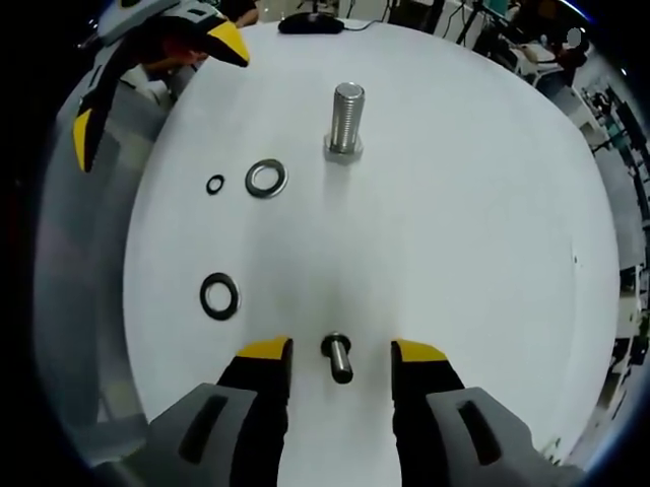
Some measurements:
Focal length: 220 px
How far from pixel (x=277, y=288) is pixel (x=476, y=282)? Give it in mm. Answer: Around 160 millimetres.
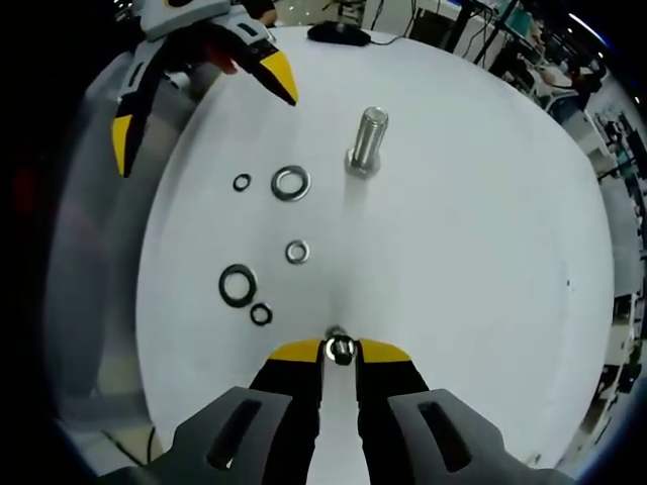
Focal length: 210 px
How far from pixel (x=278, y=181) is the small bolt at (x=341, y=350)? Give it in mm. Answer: Around 144 millimetres.
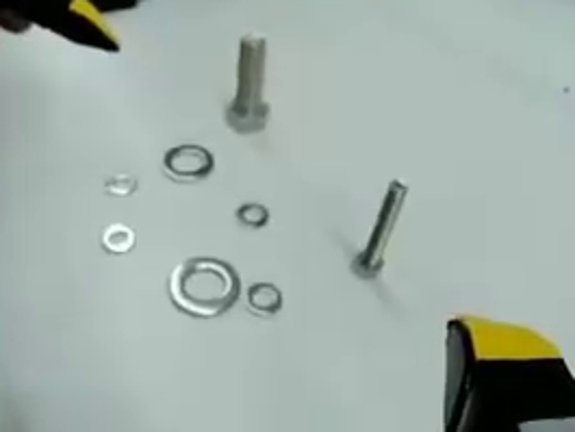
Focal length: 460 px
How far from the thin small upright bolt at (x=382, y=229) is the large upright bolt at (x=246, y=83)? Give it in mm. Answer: Around 149 millimetres.
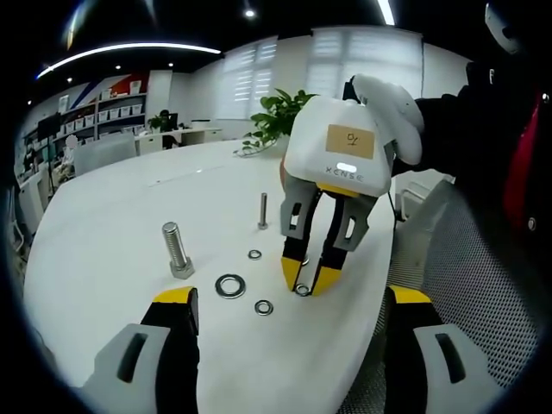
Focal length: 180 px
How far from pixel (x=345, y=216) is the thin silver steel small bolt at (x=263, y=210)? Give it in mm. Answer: Around 163 millimetres.
